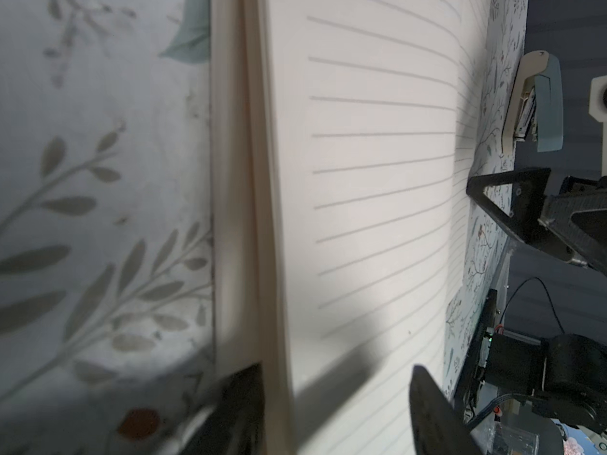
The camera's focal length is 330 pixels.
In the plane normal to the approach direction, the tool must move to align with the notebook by 0.2 inches to the right and 3.6 inches up.
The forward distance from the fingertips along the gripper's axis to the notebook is 1.4 inches.
